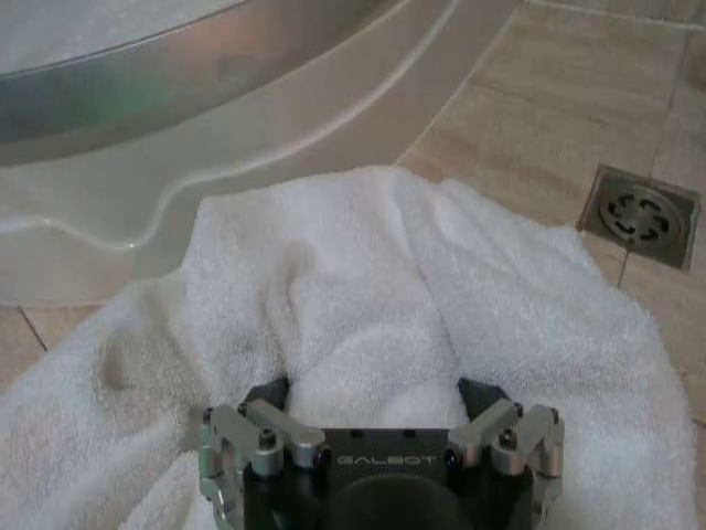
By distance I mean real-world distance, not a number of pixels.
| spatial distance the spot at pixel (x=417, y=59) to the spot at pixel (x=613, y=95) | 0.291 m |
| spatial distance the spot at pixel (x=181, y=86) to the spot at pixel (x=684, y=118) | 0.611 m |
| spatial distance the spot at pixel (x=29, y=201) to the spot at pixel (x=659, y=49) | 0.860 m |
| camera-to-spot at pixel (x=181, y=86) distance | 0.344 m |
| distance camera to the spot at pixel (x=684, y=118) | 0.464 m |
| the spot at pixel (x=250, y=96) z-depth | 0.367 m |
| the spot at pixel (x=659, y=49) distance from lens | 0.548 m |
